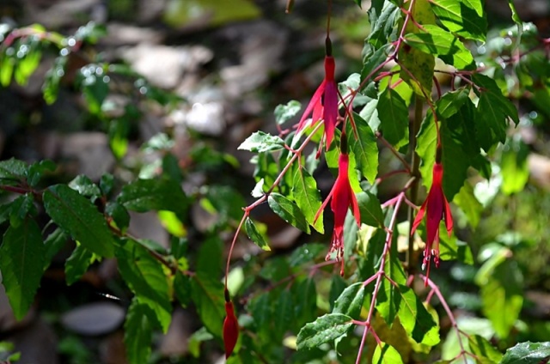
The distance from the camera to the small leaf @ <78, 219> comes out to 0.424 m.
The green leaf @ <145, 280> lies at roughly 0.468 m from the camera.
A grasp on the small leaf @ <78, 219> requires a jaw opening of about 0.015 m.
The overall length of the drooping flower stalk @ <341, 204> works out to 0.049 m.
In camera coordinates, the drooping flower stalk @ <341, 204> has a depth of 0.364 m.
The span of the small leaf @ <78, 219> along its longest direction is 0.037 m.
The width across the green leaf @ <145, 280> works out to 0.017 m.
